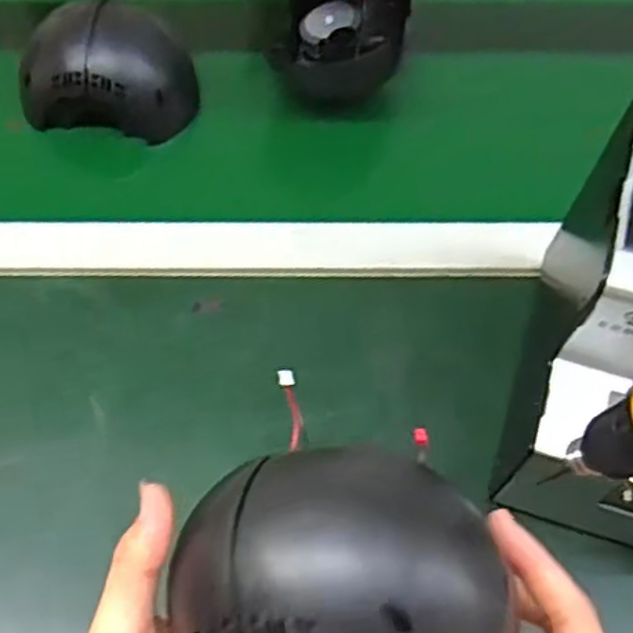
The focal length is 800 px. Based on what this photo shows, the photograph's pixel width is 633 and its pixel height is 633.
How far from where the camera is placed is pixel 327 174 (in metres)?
0.737

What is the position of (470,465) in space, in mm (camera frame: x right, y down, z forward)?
(88, 90, 470)

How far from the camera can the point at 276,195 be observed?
0.740 meters

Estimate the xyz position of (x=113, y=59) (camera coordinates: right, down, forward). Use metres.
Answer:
(-0.142, -0.172, 0.567)

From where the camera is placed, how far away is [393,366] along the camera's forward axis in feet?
1.654

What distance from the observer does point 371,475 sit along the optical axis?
0.293m

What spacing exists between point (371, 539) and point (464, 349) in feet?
0.834

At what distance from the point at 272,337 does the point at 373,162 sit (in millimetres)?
296

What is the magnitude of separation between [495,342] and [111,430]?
0.246 meters

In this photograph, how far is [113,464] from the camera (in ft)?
1.478

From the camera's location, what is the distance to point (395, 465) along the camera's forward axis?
11.71 inches

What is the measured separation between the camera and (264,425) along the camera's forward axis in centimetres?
46.5

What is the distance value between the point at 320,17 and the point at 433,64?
16.0 cm

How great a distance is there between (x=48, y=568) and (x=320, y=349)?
0.682 feet

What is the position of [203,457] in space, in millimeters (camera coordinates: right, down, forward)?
(-67, 84, 454)

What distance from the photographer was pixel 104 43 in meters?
0.569

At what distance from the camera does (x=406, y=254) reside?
56.3 centimetres
